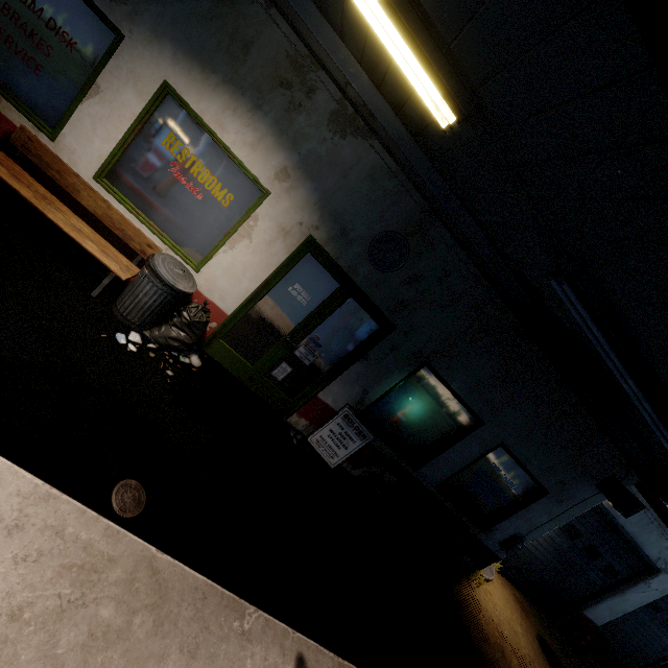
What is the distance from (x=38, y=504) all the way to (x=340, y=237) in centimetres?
414

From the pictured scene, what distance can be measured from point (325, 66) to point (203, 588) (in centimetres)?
541

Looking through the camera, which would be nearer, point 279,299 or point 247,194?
point 247,194

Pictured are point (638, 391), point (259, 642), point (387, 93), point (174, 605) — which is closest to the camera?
point (174, 605)

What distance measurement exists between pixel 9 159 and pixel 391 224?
4923 mm

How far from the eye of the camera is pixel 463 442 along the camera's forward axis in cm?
614

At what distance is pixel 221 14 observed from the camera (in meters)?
3.82

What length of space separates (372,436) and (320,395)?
1090 millimetres

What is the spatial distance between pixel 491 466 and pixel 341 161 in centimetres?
599

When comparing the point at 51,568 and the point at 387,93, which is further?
the point at 387,93

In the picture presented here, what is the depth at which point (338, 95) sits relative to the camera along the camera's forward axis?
4133 millimetres

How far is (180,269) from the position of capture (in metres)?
4.55

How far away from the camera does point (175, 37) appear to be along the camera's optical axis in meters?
3.89

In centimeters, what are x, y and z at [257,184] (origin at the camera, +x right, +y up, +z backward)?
(-103, 201, -449)

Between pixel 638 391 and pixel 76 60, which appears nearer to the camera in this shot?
pixel 638 391

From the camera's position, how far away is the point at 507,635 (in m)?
6.92

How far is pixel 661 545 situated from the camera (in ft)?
28.2

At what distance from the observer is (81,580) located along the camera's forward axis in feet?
7.36

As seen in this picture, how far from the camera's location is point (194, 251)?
4848mm

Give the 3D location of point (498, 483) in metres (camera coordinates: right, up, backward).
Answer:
(3.25, -2.96, -6.61)

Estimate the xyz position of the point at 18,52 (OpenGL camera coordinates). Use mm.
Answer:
(-3750, 3341, -3967)

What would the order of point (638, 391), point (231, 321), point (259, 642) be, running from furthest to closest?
point (231, 321) > point (638, 391) > point (259, 642)

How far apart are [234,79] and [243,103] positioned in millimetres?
261
